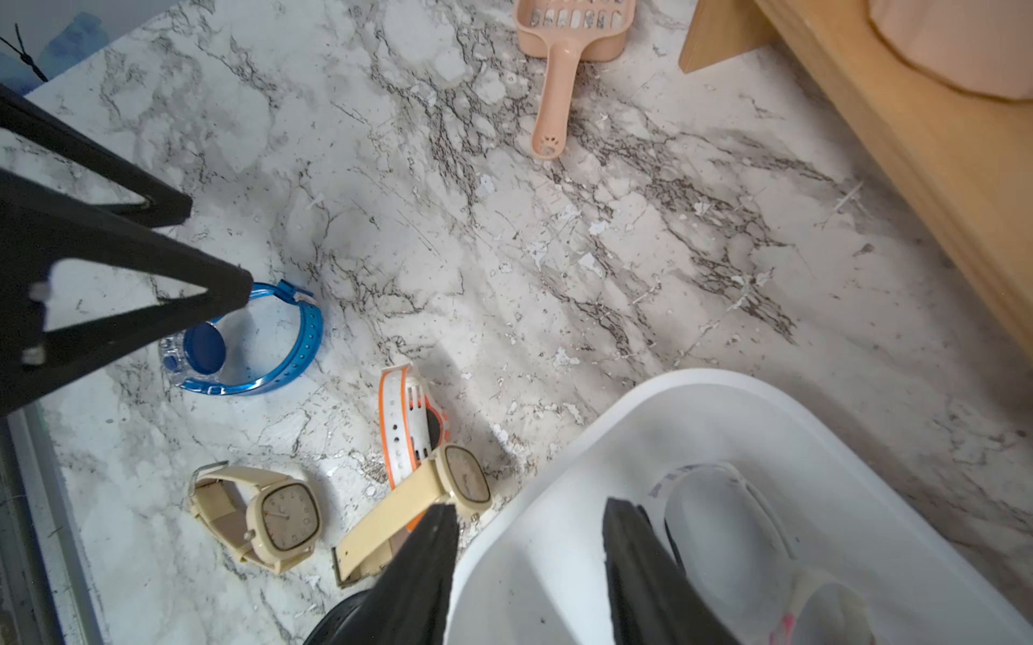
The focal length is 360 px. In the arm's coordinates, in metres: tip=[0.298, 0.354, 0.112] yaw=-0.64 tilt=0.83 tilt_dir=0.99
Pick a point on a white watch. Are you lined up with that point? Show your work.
White watch: at (728, 518)
Going straight down, the gripper lands at: (526, 510)
Offset right in the picture: about 0.094 m
Offset up in the picture: about -0.007 m
Picture right, in the arm's axes = (cos(yaw), sin(yaw)) = (cos(-0.64), sin(-0.64)) = (0.802, -0.597)
Picture up, in the arm's axes = (-sin(yaw), cos(yaw)) = (0.597, 0.802)
Move = offset right * picture right + offset up * picture up = 0.094 * (0.802, -0.597) + (-0.007) * (0.597, 0.802) = (0.071, -0.062) m
Goal = tip + move = (0.298, 0.354) + (0.071, -0.062) = (0.369, 0.292) m
Distance to move = sqrt(0.071^2 + (-0.062)^2) = 0.094 m
Lined up (within 0.02 m)? 0.094 >= 0.02, so no
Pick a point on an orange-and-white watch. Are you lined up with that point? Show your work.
Orange-and-white watch: at (399, 413)
Going straight down, the gripper lands at: (526, 510)
Offset right in the picture: about -0.062 m
Offset up in the picture: about 0.035 m
Picture right, in the arm's axes = (cos(yaw), sin(yaw)) = (cos(-0.64), sin(-0.64)) = (0.802, -0.597)
Picture up, in the arm's axes = (-sin(yaw), cos(yaw)) = (0.597, 0.802)
Move = offset right * picture right + offset up * picture up = -0.062 * (0.802, -0.597) + 0.035 * (0.597, 0.802) = (-0.029, 0.065) m
Goal = tip + move = (0.298, 0.354) + (-0.029, 0.065) = (0.269, 0.419) m
Distance to move = sqrt((-0.029)^2 + 0.065^2) = 0.071 m
Lined up (within 0.02 m)? 0.071 >= 0.02, so no
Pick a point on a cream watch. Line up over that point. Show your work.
Cream watch: at (285, 515)
Going straight down, the gripper lands at: (526, 510)
Offset right in the picture: about -0.123 m
Offset up in the picture: about -0.009 m
Picture right, in the arm's axes = (cos(yaw), sin(yaw)) = (cos(-0.64), sin(-0.64)) = (0.802, -0.597)
Picture up, in the arm's axes = (-sin(yaw), cos(yaw)) = (0.597, 0.802)
Move = offset right * picture right + offset up * picture up = -0.123 * (0.802, -0.597) + (-0.009) * (0.597, 0.802) = (-0.104, 0.066) m
Goal = tip + move = (0.298, 0.354) + (-0.104, 0.066) = (0.194, 0.420) m
Distance to move = sqrt((-0.104)^2 + 0.066^2) = 0.123 m
Lined up already (within 0.02 m)? 0.123 >= 0.02, so no
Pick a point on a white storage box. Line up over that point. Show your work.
White storage box: at (728, 385)
Going straight down, the gripper lands at: (526, 510)
Offset right in the picture: about 0.076 m
Offset up in the picture: about 0.042 m
Picture right, in the arm's axes = (cos(yaw), sin(yaw)) = (cos(-0.64), sin(-0.64)) = (0.802, -0.597)
Picture up, in the arm's axes = (-sin(yaw), cos(yaw)) = (0.597, 0.802)
Move = offset right * picture right + offset up * picture up = 0.076 * (0.802, -0.597) + 0.042 * (0.597, 0.802) = (0.086, -0.012) m
Goal = tip + move = (0.298, 0.354) + (0.086, -0.012) = (0.384, 0.342) m
Distance to move = sqrt(0.086^2 + (-0.012)^2) = 0.087 m
Lined up already (within 0.02 m)? 0.087 >= 0.02, so no
